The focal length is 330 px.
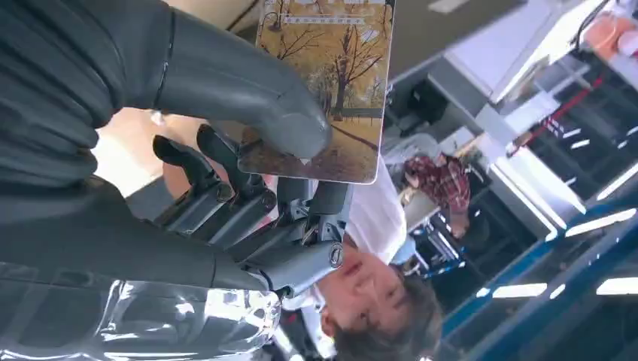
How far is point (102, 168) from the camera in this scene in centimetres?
50.7

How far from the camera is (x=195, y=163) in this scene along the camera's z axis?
155 millimetres

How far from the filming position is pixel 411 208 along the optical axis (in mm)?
2884
